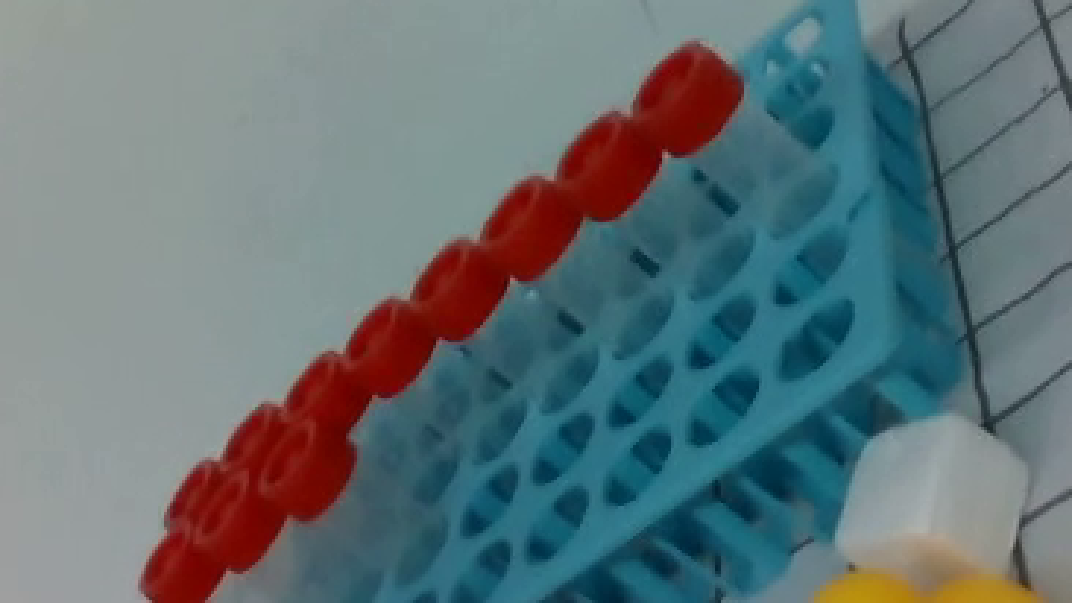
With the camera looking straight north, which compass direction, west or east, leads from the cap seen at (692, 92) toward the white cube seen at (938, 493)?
east
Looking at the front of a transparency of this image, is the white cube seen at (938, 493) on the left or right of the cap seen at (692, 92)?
right
